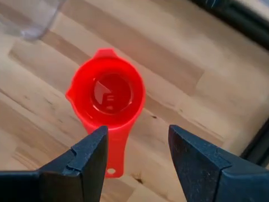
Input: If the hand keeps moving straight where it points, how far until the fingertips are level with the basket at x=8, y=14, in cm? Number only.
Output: 16.7
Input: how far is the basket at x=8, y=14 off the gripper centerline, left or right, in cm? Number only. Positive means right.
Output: -16.3
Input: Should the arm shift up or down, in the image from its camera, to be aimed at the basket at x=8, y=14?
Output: up
